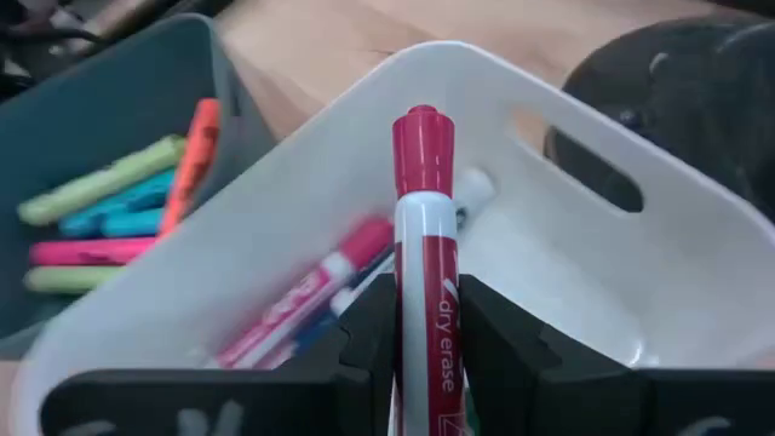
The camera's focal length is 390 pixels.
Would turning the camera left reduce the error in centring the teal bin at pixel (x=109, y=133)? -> Yes.
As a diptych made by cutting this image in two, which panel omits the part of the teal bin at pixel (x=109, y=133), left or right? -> Right.
